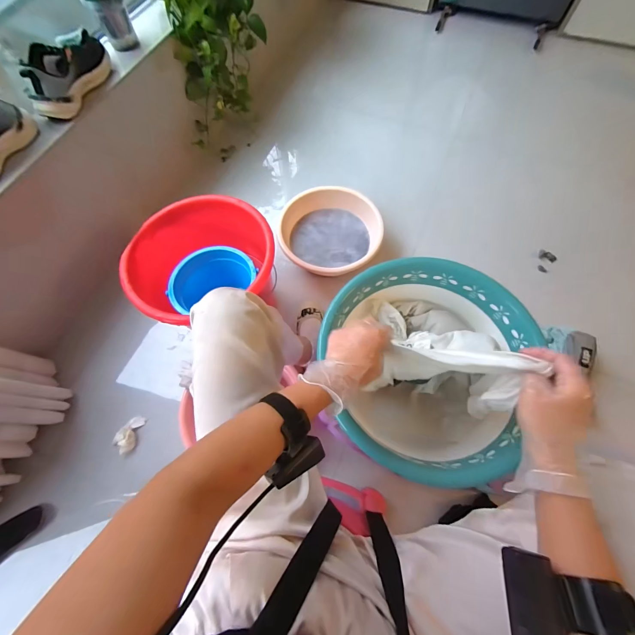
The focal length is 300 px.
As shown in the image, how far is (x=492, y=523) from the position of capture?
1.363ft

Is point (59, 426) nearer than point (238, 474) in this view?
No

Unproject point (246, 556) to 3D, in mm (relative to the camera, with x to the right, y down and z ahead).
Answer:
(-80, 271, 341)

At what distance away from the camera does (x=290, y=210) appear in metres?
0.99

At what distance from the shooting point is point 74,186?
0.91m

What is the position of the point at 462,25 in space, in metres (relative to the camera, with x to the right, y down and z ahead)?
(0.747, -1.506, 1.554)

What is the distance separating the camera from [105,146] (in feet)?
3.22

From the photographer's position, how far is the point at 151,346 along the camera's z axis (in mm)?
875

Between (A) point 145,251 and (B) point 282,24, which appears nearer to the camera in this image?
(A) point 145,251

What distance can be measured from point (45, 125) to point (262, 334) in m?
0.86

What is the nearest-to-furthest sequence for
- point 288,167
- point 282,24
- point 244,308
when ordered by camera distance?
point 244,308
point 282,24
point 288,167

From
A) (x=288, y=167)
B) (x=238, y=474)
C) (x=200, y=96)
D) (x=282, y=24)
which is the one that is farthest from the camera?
(x=288, y=167)

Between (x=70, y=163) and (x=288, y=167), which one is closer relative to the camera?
(x=70, y=163)

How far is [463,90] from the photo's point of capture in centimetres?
167.4

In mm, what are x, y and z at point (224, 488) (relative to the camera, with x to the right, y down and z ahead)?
(-81, 148, 260)

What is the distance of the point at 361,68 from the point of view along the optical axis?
1774mm

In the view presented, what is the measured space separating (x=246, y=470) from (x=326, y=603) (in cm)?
17.0

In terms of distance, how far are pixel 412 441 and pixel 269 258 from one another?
47.7 cm

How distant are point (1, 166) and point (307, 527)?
1.01 metres

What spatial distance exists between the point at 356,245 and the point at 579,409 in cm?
77.7

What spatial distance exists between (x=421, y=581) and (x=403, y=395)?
0.26 meters

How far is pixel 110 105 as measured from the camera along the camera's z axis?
95.2cm

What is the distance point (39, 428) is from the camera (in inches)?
32.12
